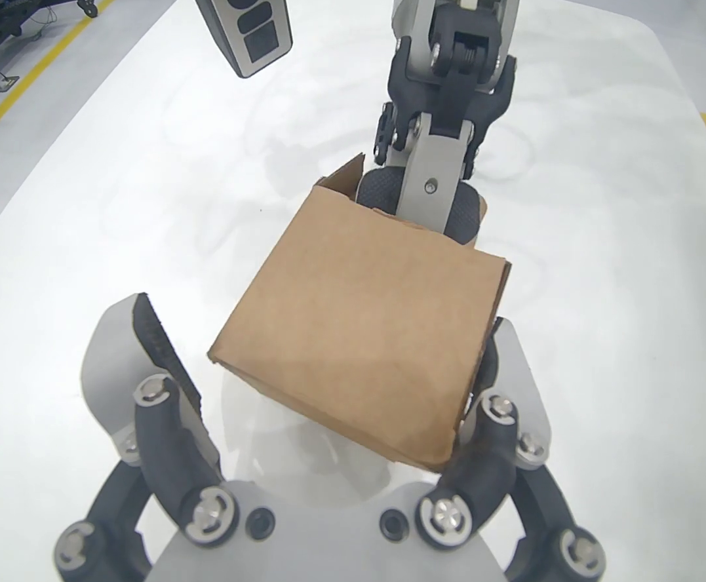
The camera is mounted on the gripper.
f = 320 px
Query: Depth ordering question: the carton at pixel (364, 331) in front of the white desk at pixel (619, 247) relative to the camera? Answer in JSON.
Result: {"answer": true}
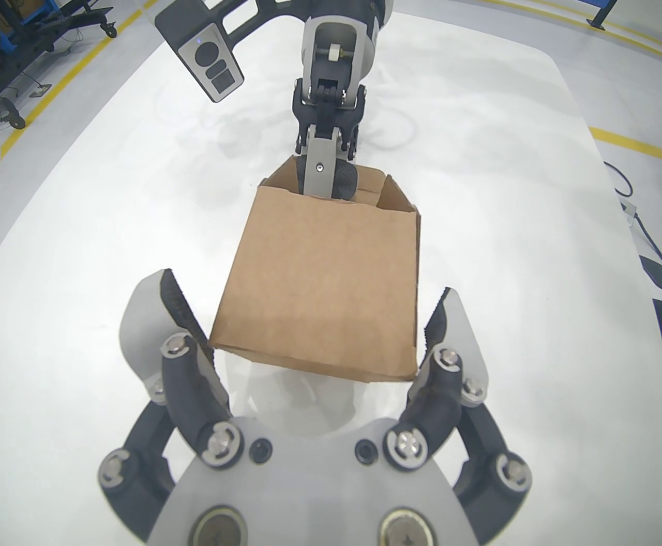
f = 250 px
Query: Depth ordering question: the spot at pixel (54, 151) in front of the carton at pixel (321, 279) relative to the camera? Answer in JSON.
Result: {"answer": false}
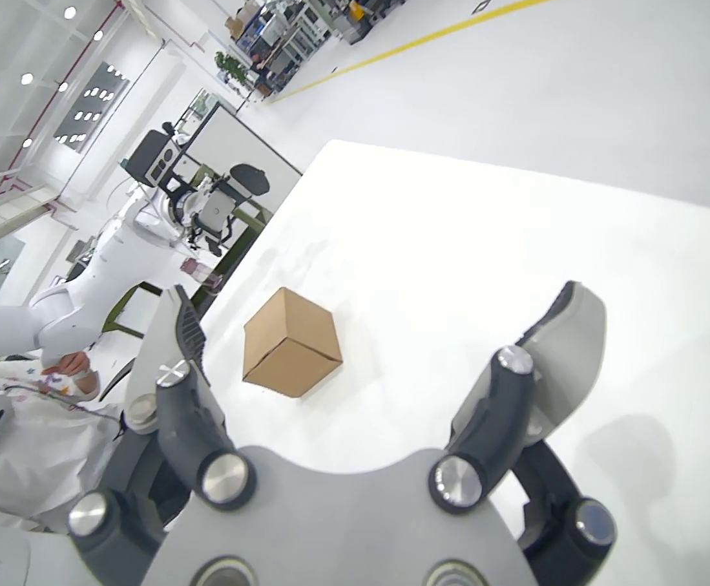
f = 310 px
Query: Depth ordering question: the carton at pixel (289, 344) in front of the spot at pixel (144, 104) relative to the camera? Answer in JSON.
Result: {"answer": true}
